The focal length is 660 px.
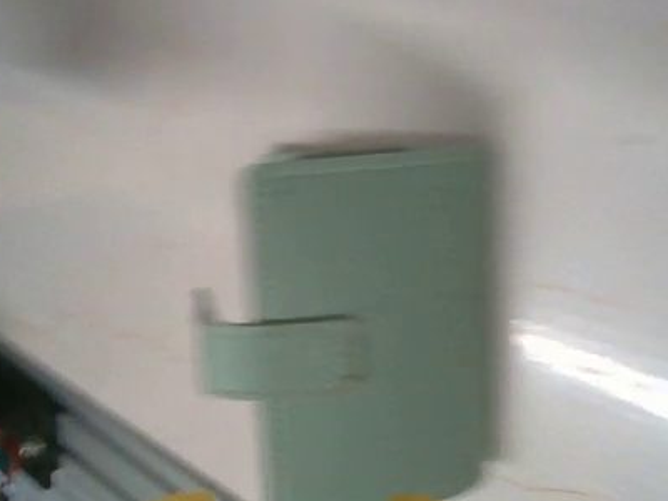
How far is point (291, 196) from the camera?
0.172 m

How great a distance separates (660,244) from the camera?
172mm

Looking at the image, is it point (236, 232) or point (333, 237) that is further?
point (236, 232)

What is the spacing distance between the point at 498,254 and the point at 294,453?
8.3cm

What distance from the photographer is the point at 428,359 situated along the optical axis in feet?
0.629

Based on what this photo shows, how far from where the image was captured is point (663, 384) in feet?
0.585

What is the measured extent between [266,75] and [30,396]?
261 mm

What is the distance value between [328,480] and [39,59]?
0.246 meters

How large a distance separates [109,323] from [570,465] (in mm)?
227

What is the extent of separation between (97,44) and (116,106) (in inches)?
1.09

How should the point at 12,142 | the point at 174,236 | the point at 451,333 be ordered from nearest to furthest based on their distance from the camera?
the point at 451,333 < the point at 174,236 < the point at 12,142

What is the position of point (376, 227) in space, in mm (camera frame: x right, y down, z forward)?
(11, -6, 180)

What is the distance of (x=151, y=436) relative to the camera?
12.83 inches

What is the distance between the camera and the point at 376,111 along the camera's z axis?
0.212 meters

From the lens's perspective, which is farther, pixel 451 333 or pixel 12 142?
pixel 12 142

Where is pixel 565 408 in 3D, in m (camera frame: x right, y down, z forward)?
(0.068, 0.047, 0.196)

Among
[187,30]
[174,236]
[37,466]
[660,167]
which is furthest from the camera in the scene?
[37,466]

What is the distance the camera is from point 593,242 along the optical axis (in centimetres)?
18.2

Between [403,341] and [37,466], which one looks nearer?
[403,341]

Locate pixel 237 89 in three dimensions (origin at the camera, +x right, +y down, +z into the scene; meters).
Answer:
(-0.036, -0.059, 0.243)

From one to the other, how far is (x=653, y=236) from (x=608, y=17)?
56 millimetres

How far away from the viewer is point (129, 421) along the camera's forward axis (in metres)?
0.336

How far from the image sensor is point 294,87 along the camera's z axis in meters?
0.228
